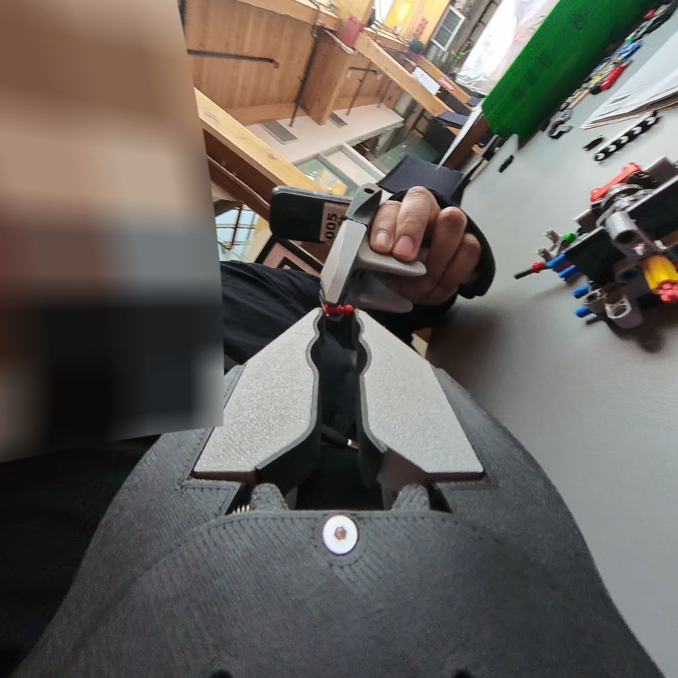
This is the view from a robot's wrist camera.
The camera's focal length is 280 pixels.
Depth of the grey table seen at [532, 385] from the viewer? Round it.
about 15 cm

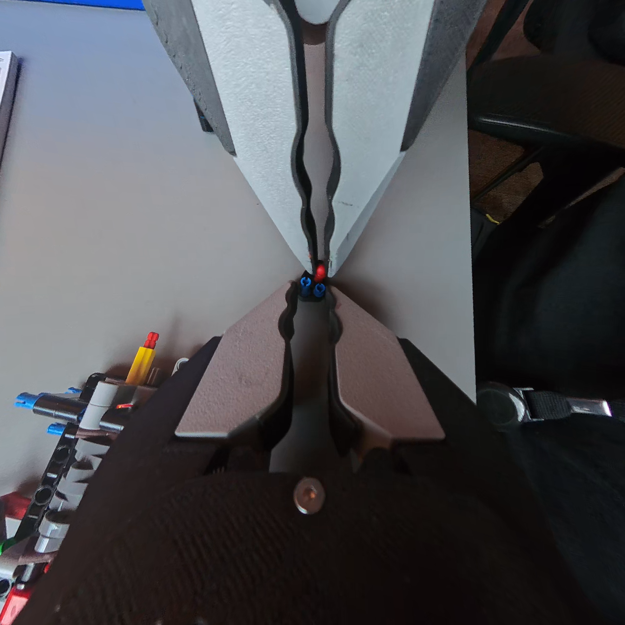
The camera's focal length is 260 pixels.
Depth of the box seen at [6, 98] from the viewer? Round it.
about 16 cm

